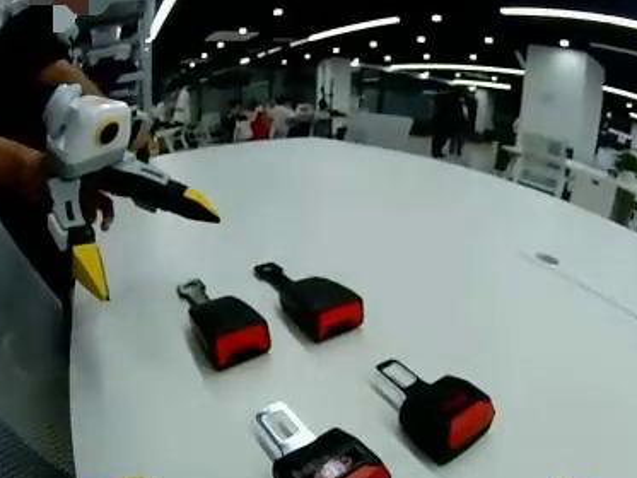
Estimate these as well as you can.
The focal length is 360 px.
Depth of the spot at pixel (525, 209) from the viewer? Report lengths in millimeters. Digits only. 791
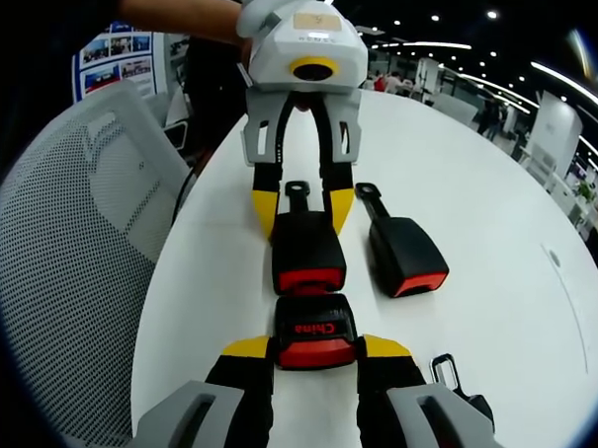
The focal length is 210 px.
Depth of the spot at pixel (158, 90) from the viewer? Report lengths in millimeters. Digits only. 1323
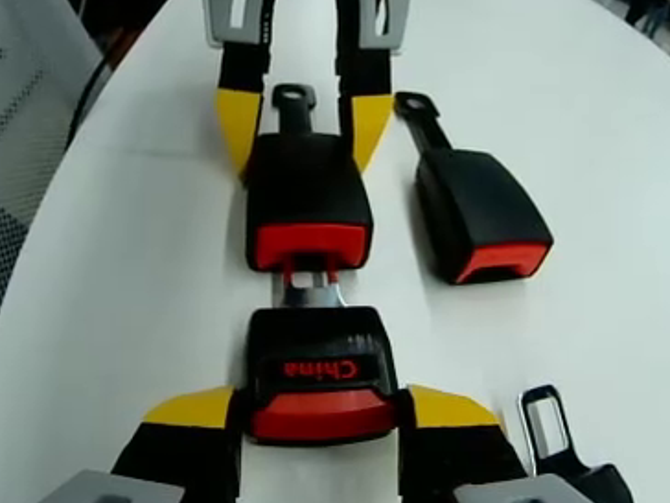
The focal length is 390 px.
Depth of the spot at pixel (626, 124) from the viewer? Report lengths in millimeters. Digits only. 331
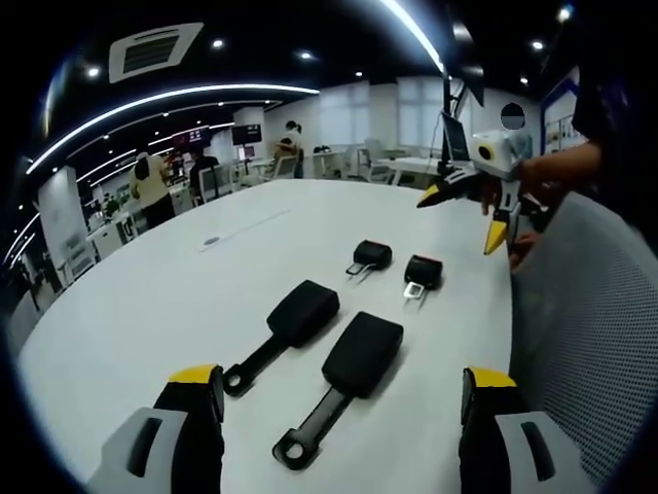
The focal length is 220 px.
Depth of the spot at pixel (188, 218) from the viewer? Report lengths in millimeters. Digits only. 697
